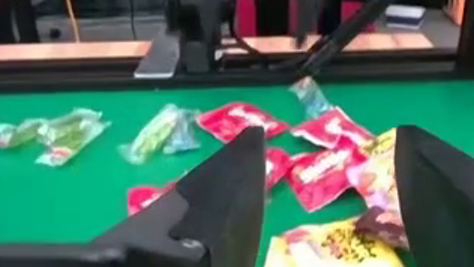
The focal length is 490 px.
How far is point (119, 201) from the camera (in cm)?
43.6
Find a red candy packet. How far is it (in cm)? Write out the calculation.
Pixel: (233, 116)
Endpoints: (200, 124), (276, 118)
Apparent span = sqrt((276 - 200)^2 + (124 - 118)^2) = 76 px
Real span: about 8.6 cm
Depth = focal length * real span / apparent span = 490 * 8.6 / 76 = 55.4 cm
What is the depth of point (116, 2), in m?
3.326
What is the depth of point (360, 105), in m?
0.586
